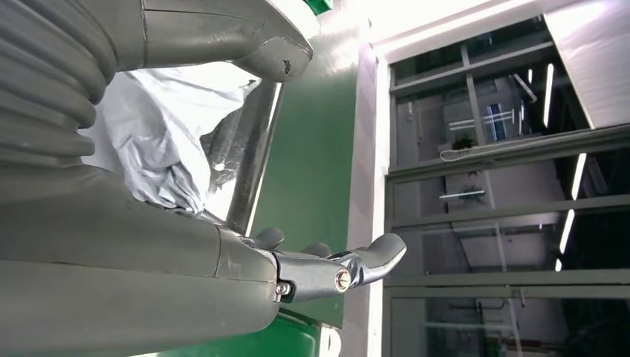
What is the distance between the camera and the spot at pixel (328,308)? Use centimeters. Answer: 59.1 cm
